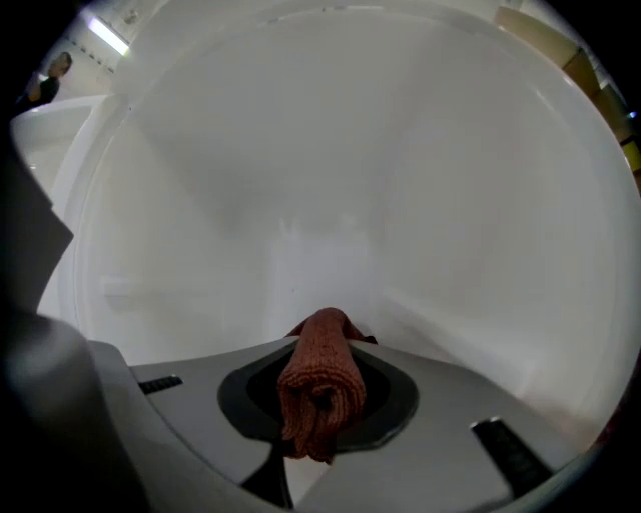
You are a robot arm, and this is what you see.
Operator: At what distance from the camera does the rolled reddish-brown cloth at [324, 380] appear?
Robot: 50 mm.
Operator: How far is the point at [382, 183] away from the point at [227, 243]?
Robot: 201 mm.
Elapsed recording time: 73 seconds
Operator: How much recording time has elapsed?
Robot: 73 seconds
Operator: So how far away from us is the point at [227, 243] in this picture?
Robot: 176 mm.
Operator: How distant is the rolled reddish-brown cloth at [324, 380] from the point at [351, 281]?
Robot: 114 mm.
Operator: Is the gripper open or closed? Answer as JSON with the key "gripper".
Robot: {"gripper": "closed"}
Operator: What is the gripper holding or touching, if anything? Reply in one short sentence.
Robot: It is holding a reddish-brown knitted cloth.
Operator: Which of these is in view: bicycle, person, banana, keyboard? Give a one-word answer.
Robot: Person
